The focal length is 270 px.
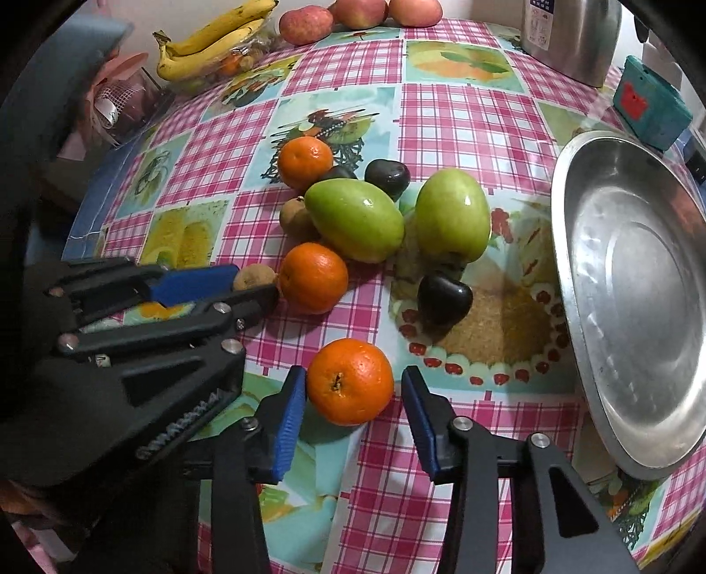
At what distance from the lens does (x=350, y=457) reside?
12.3cm

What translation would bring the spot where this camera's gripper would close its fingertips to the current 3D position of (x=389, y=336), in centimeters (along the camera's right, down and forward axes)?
(1.8, -2.0, 0.6)

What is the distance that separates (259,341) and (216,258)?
0.07 metres

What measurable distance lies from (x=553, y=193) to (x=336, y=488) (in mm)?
187

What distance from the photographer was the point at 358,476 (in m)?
0.12

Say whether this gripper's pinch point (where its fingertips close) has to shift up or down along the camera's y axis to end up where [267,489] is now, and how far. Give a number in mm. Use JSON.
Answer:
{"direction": "down", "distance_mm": 70}

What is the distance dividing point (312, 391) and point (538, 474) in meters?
0.09

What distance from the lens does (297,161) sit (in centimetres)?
14.3

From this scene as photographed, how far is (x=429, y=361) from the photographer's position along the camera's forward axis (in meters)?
0.13

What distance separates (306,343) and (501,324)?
4.08 inches

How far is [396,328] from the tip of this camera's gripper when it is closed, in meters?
0.03

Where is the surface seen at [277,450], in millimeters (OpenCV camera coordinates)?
(-22, 43, 68)

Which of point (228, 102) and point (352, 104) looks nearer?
point (352, 104)

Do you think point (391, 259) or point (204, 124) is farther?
point (204, 124)

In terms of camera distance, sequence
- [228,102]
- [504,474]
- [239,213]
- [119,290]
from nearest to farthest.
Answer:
[504,474], [119,290], [239,213], [228,102]

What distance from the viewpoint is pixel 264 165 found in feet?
0.61

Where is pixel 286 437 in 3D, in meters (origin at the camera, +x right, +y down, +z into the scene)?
(-0.021, 0.043, 0.078)

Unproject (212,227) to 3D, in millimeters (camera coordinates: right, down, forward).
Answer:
(-108, -59, 184)

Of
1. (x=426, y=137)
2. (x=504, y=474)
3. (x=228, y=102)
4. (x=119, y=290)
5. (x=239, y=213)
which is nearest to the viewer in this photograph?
(x=504, y=474)

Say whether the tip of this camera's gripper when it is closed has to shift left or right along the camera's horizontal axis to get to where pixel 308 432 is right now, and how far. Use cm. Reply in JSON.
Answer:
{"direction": "left", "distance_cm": 2.4}

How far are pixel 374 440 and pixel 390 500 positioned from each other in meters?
0.03

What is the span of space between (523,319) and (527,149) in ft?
0.41

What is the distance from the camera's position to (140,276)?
0.10 metres

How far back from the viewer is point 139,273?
10.0 cm

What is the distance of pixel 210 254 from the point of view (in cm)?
17.8

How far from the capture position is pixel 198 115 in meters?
0.24

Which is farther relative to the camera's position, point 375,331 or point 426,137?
point 426,137
